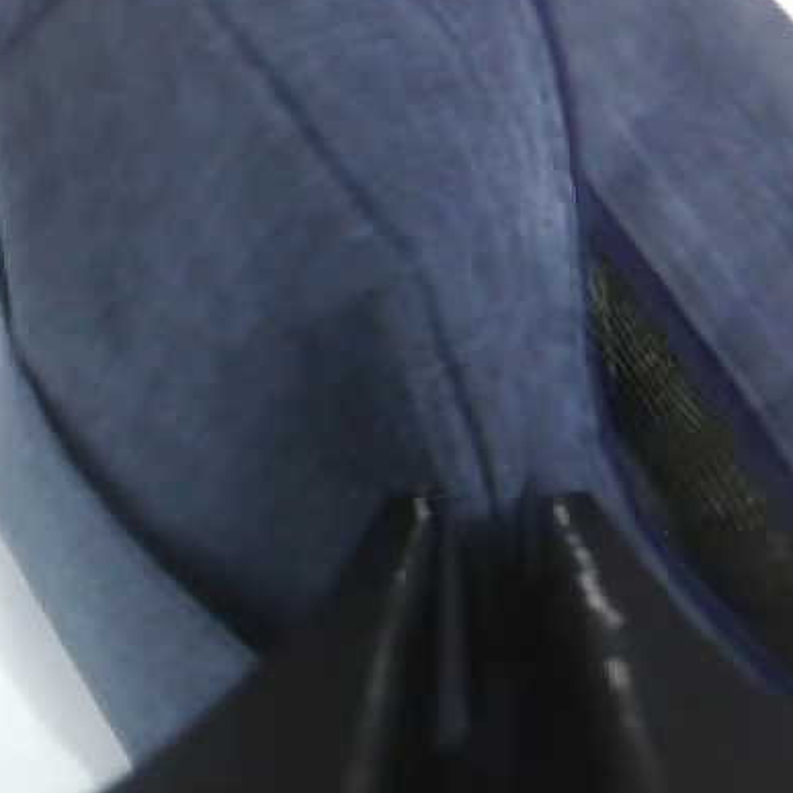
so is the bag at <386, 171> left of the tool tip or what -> yes
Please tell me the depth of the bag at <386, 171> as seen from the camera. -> approximately 11.0 cm
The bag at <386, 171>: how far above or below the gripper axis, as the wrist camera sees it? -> up: 4.6 cm
